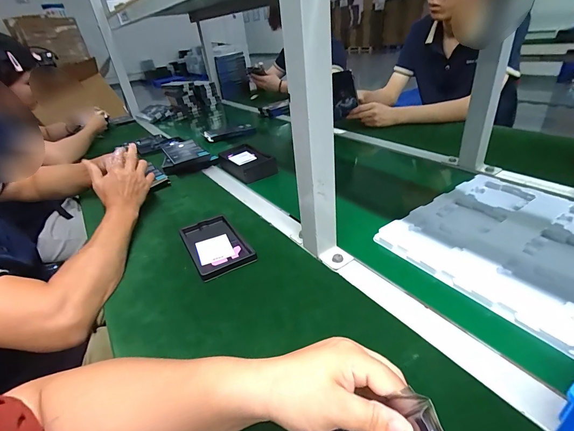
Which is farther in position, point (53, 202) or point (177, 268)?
point (53, 202)

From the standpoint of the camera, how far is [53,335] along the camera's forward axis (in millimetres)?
383

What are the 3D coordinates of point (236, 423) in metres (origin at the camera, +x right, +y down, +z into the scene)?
(-0.039, 0.160, 0.233)

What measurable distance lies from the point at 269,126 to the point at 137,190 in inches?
33.94

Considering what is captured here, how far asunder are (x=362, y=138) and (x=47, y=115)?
49.51 inches

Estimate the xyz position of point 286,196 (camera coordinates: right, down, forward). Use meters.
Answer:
(-0.001, -0.049, 0.771)

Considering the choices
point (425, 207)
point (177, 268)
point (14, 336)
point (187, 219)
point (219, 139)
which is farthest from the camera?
point (219, 139)

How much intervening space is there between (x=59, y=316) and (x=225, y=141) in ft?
2.715

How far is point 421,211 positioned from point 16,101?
1250 millimetres

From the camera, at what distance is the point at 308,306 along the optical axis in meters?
0.405

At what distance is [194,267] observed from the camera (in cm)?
49.3

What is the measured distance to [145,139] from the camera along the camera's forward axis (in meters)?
1.172

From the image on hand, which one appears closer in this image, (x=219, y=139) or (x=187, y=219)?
(x=187, y=219)

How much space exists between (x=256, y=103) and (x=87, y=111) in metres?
0.842

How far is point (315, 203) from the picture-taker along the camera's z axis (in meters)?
0.434

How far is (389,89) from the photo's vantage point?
1267mm

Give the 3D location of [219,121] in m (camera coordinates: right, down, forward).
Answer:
(-0.353, -0.495, 1.599)

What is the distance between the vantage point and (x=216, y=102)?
64.06 inches

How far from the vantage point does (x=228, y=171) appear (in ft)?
2.707

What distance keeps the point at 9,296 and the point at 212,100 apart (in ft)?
4.659

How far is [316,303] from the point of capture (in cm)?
40.7

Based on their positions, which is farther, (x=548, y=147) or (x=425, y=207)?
(x=548, y=147)

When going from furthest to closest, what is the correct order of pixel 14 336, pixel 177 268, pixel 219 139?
pixel 219 139
pixel 177 268
pixel 14 336
